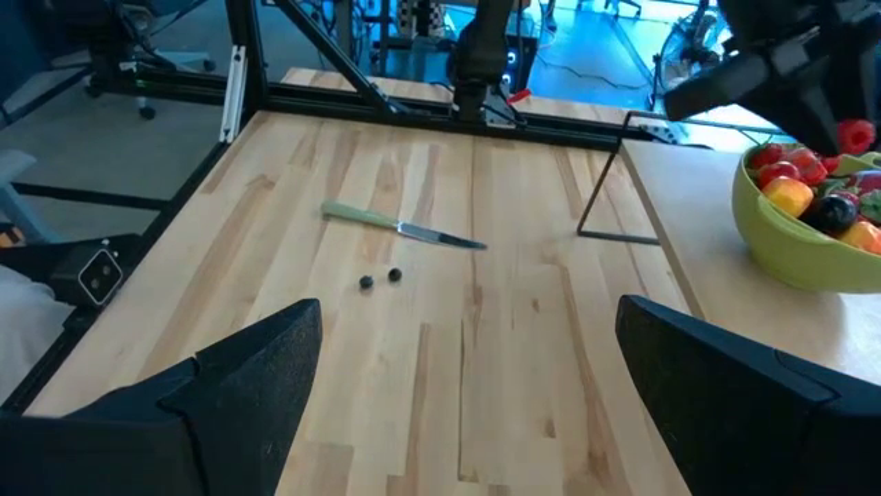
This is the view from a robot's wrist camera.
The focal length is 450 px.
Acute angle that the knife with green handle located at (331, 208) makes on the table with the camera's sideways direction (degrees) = 14°
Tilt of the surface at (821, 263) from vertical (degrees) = 22°
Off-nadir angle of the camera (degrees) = 46°
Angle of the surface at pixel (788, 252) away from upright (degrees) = 32°
